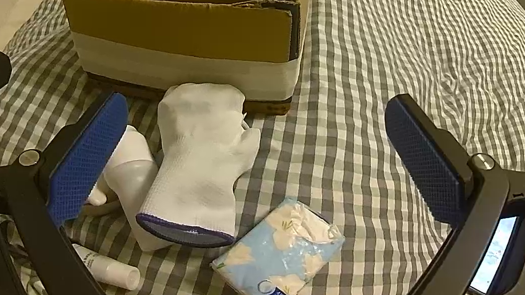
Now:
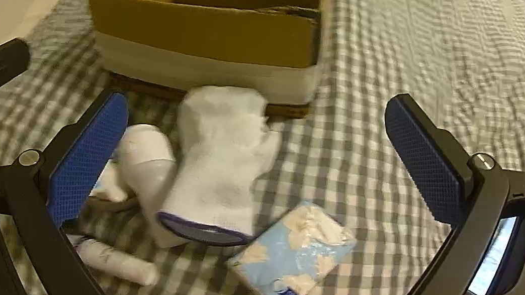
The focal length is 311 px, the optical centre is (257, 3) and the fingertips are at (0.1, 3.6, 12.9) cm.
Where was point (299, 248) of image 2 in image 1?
[286, 247]
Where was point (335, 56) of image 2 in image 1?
[316, 50]
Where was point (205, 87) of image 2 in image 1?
[183, 85]
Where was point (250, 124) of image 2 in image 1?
[229, 122]
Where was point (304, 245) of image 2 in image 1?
[291, 244]
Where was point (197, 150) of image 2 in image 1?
[175, 149]
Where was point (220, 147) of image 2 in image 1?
[199, 146]
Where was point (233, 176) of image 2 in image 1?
[213, 175]
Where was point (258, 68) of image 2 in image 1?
[236, 64]
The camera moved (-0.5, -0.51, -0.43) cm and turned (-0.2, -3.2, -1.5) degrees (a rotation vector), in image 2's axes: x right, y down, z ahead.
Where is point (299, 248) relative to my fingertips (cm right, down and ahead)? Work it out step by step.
In image 1: (286, 247)
Lens distortion: too large to triangulate
Depth ≈ 14.9 cm
Right of the camera ≈ 2.6 cm
Down from the camera ≈ 15.4 cm
Offset = (right, down, depth) - fingertips = (2.6, 15.4, 14.9) - (0.1, 3.6, 12.9) = (2.5, 11.8, 2.0) cm
Between the fingers? no
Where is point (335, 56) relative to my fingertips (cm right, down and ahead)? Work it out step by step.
In image 1: (316, 50)
Lens distortion: small
Without the rotation = (316, 50) rotated by (0.2, 3.2, 1.5) degrees = (333, 51)
Disparity in y = 51 - 56 = -5 px, too small to triangulate
Depth ≈ 34.2 cm
Right of the camera ≈ 8.8 cm
Down from the camera ≈ 6.0 cm
Offset = (right, down, depth) - fingertips = (8.8, 6.0, 34.2) - (0.1, 3.6, 12.9) = (8.7, 2.4, 21.3) cm
Between the fingers? no
